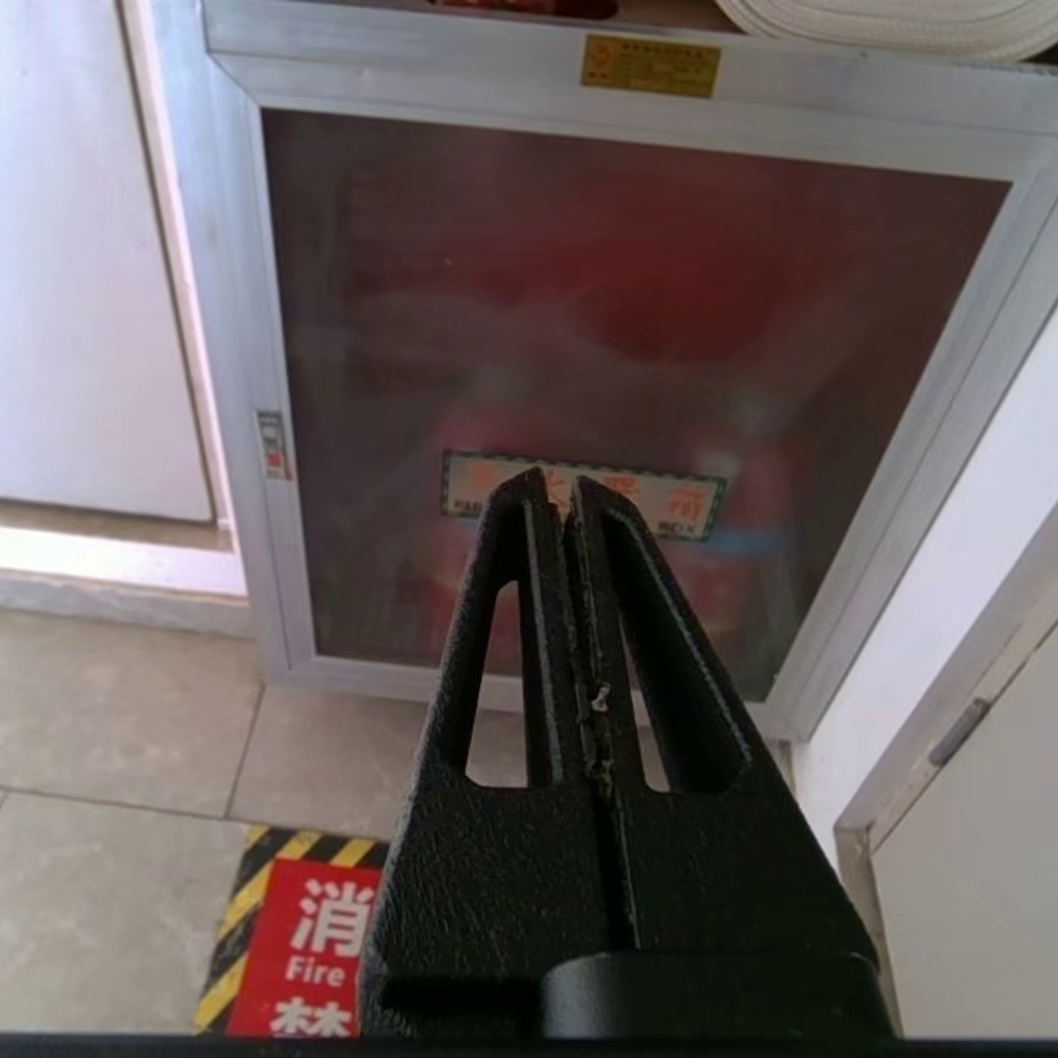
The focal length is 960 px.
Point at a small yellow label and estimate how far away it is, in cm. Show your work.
Pixel: (634, 63)
Edge pixels: (583, 59), (716, 72)
Apparent size = √((716 − 583)² + (72 − 59)²) = 134 px
Real size ≈ 9.3 cm
Depth = focal length × real size ÷ apparent size = 960 × 9.3 ÷ 134 = 66.6 cm
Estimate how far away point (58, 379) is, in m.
1.203
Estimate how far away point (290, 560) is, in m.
1.067
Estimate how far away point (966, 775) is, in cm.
84.9
